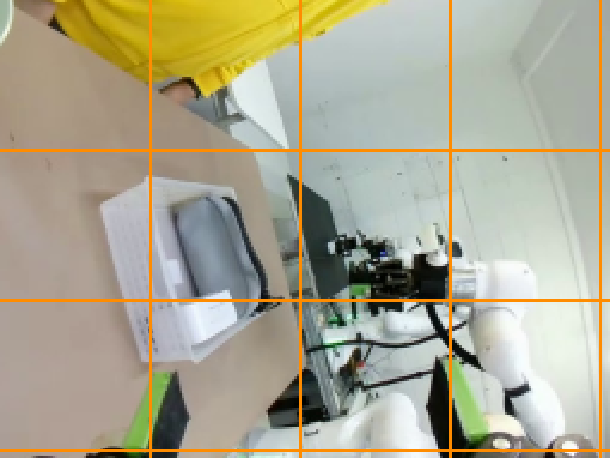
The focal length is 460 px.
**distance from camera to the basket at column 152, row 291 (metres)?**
Around 0.49 m

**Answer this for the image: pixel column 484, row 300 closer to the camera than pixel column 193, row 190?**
No

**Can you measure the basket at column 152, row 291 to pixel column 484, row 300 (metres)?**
Around 0.59 m

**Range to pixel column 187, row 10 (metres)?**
Around 0.61 m

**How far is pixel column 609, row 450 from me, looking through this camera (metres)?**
Around 2.83 m

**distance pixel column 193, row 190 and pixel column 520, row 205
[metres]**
Around 3.25 m

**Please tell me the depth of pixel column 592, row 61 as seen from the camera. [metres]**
Around 2.36 m

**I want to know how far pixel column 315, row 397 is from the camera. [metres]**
Around 2.10 m

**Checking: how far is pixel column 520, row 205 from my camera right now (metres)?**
Around 3.30 m

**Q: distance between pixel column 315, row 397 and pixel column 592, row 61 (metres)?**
Around 2.58 m

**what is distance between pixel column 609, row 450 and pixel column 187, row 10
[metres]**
Around 4.07 m

